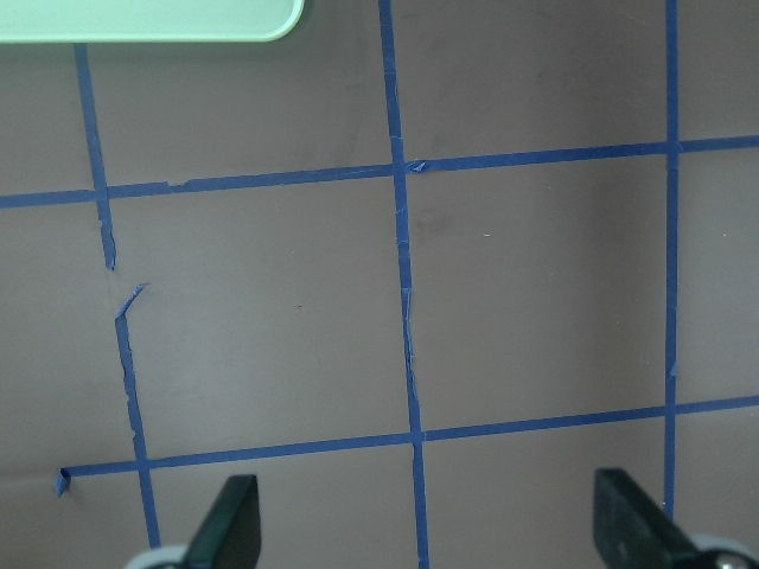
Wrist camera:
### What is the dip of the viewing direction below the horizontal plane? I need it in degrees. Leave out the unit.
80

